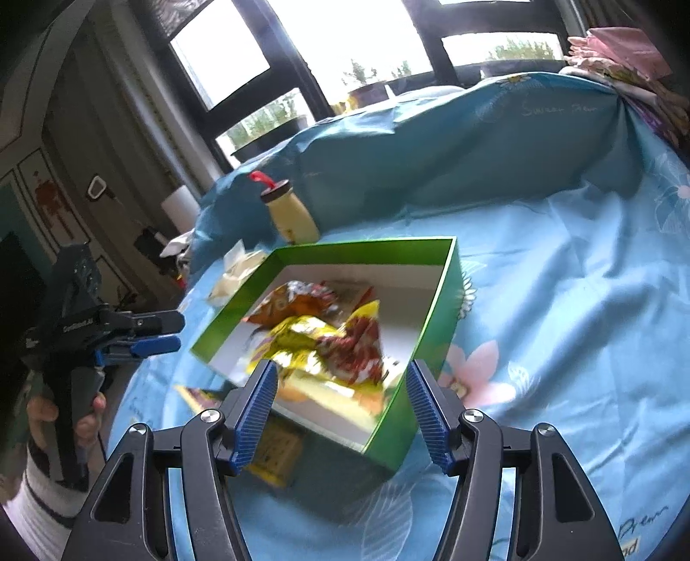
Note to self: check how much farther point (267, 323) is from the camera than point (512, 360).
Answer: 4.7 inches
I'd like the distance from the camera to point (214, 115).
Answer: 41.9 inches
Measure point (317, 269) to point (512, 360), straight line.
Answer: 11.0 inches
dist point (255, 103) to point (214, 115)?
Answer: 10.2 inches
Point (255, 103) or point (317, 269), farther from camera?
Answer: Point (255, 103)
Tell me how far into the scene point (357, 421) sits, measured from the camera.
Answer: 7.9 inches
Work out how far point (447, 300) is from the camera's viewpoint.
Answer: 8.4 inches
